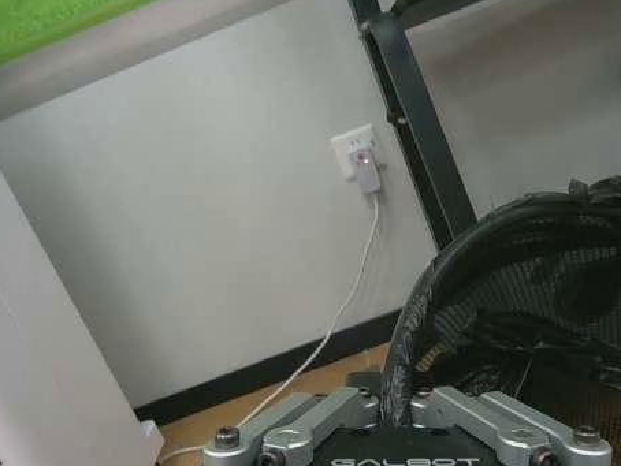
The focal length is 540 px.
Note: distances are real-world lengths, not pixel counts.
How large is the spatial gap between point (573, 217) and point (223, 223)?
0.912 metres

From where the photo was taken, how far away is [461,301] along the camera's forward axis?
236 mm

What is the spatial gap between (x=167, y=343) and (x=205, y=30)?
62.9 cm

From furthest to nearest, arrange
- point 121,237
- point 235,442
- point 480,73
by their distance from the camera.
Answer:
point 121,237 > point 480,73 > point 235,442

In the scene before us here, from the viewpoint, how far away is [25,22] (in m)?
1.029

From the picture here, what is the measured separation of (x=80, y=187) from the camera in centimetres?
109.0

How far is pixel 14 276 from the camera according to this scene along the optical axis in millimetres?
768

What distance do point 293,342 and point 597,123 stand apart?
76.5 cm

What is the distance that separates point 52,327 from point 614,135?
106.3 centimetres

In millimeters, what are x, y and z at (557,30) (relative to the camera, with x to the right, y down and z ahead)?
(470, -385, 999)

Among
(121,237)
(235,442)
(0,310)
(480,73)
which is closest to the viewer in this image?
(235,442)

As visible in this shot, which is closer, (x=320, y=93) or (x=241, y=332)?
(x=320, y=93)

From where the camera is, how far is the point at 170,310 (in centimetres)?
114.0

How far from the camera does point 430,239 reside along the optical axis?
108.9 centimetres

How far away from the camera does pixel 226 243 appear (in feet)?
3.629

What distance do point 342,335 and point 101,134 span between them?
617 mm

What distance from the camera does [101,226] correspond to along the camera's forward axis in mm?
1105

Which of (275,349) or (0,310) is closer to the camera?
(0,310)

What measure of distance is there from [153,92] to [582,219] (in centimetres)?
94.8

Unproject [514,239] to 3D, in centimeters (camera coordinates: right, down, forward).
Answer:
(9.1, 0.3, 23.1)

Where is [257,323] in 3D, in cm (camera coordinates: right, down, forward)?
(-10.9, 19.2, 114.0)

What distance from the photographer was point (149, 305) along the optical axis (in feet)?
3.737
